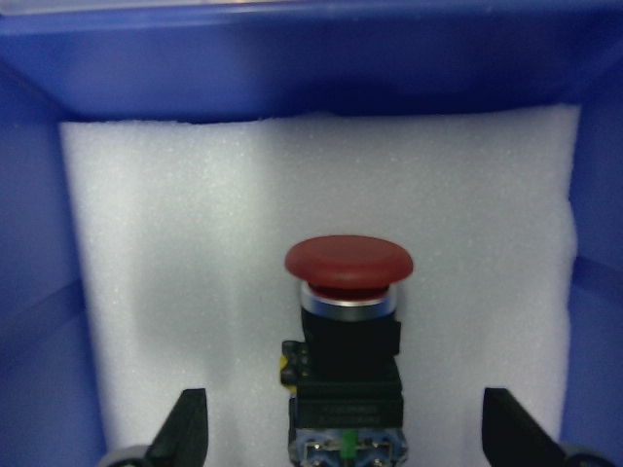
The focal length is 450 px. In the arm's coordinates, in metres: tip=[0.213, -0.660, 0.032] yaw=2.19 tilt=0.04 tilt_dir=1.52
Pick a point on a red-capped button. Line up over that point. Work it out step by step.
Red-capped button: at (355, 265)
Spot straight below the gripper: (349, 397)
Error right in the image ≈ 0.000 m
Error up in the image ≈ 0.054 m
Image right, in the arm's axes = (cos(yaw), sin(yaw)) = (cos(2.19), sin(2.19)) = (-0.580, 0.814)
Image up, in the arm's axes = (-sin(yaw), cos(yaw)) = (-0.814, -0.580)
Move = error right · image right + error up · image up = 0.000 · (-0.580, 0.814) + 0.054 · (-0.814, -0.580) = (-0.044, -0.031) m
Goal = tip + move = (0.213, -0.660) + (-0.044, -0.031) = (0.169, -0.691) m
Length of the move = √((-0.044)² + (-0.031)²) = 0.054 m
Lined up already (within 0.02 m)? 0.054 ≥ 0.02, so no
